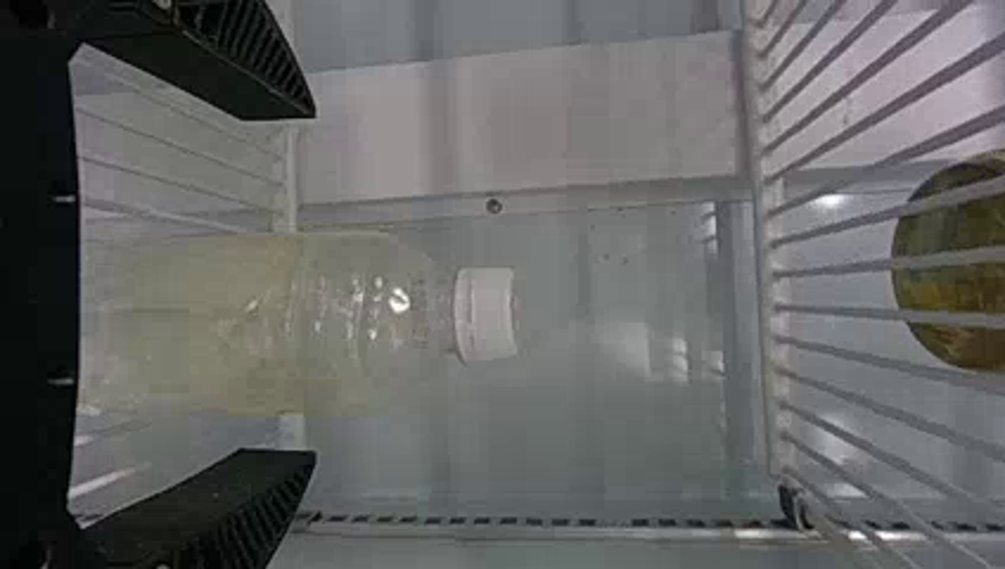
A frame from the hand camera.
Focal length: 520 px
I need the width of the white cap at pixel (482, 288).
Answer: About 0.7 in
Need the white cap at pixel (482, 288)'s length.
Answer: About 1.1 in
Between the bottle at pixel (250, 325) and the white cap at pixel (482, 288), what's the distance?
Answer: About 2.8 in
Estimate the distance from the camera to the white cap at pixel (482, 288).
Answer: About 6.3 in
